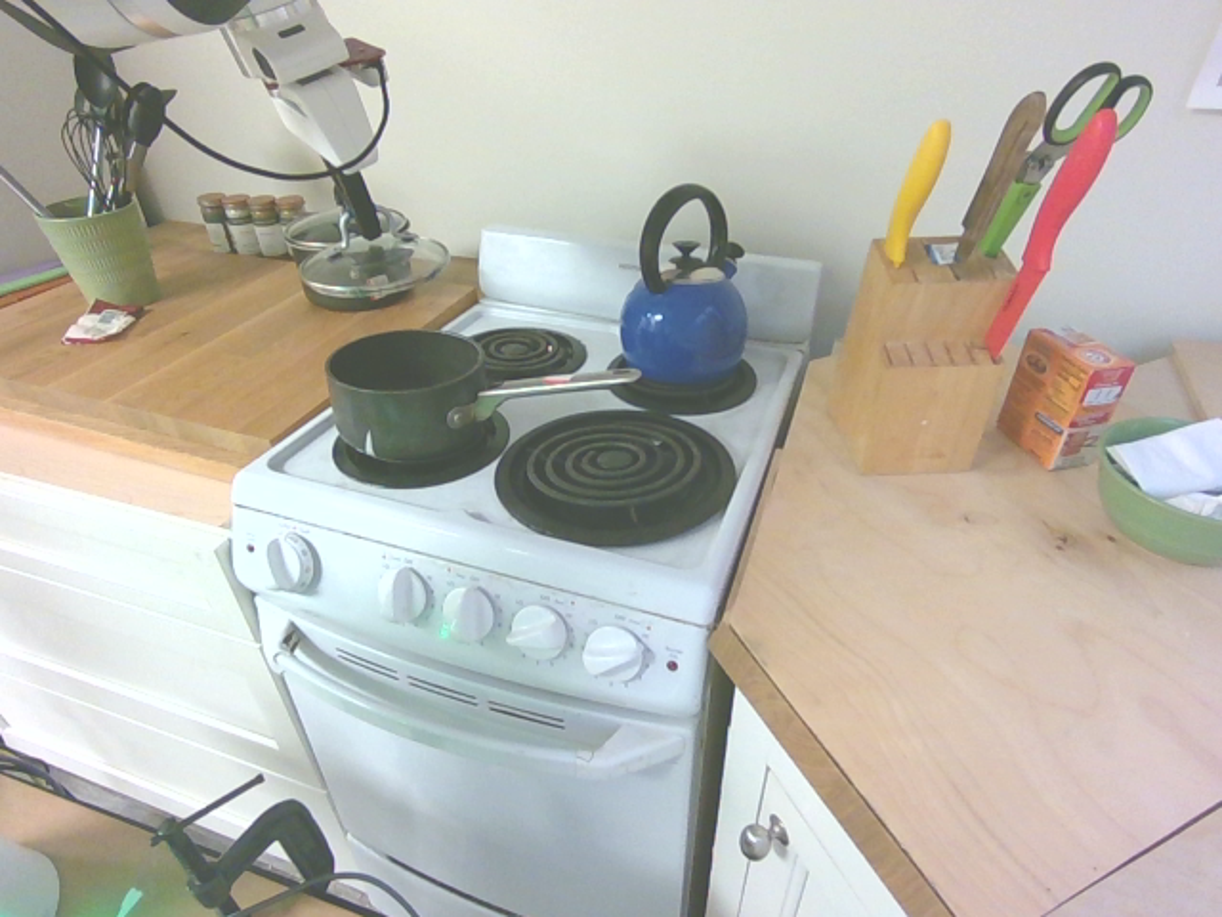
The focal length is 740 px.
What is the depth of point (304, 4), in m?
0.614
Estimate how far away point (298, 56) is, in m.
0.589
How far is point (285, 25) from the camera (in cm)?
60.3
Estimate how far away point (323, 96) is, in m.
0.606
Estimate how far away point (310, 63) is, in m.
0.595
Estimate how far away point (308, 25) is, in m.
0.601
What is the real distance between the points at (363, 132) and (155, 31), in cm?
15.7
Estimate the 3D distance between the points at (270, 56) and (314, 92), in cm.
3.8
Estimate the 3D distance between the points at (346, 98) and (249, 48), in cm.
8.6
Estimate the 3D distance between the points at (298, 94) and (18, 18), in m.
0.193
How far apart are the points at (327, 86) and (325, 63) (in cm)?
1.8
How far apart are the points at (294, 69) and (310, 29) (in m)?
0.038
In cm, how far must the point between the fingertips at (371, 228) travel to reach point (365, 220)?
1.7
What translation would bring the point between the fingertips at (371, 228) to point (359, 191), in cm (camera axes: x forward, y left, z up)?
-3.9, -0.1, 2.4
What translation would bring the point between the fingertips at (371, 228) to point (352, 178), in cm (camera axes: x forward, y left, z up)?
-5.2, 0.2, 3.2
